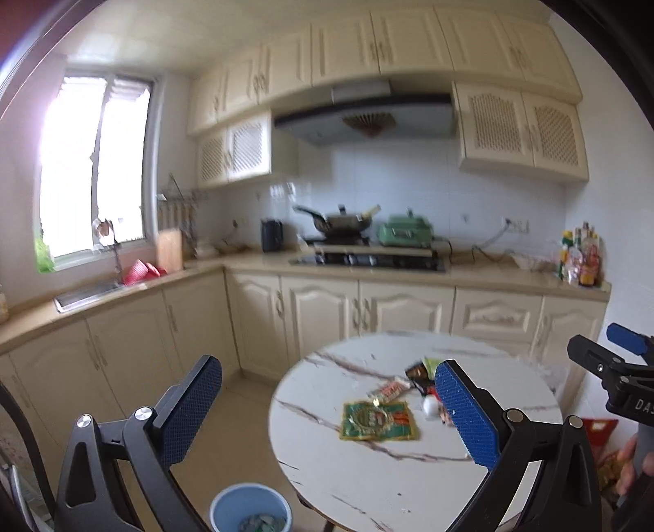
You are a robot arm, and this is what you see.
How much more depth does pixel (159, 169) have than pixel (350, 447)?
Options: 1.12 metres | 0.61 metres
1.12 metres
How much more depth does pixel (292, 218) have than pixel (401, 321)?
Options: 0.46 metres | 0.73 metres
0.73 metres
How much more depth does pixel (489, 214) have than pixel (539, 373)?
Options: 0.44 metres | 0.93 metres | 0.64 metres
0.93 metres
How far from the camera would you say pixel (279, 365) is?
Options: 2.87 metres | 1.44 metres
1.44 metres
